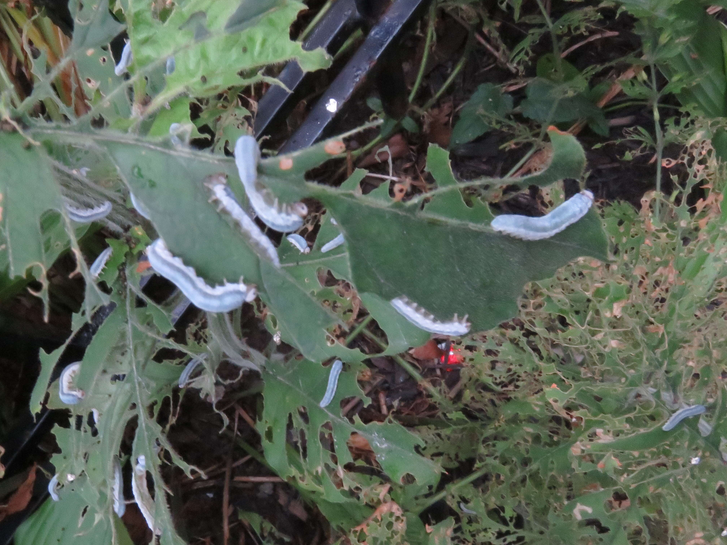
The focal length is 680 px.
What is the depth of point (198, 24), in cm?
15.0
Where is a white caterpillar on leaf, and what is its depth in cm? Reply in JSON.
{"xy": [197, 282], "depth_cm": 12.9}
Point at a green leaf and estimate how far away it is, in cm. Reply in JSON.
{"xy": [450, 257], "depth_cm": 13.6}
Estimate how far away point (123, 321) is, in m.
0.206
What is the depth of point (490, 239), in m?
0.138
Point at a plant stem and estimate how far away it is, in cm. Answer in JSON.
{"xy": [426, 50], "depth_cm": 36.0}
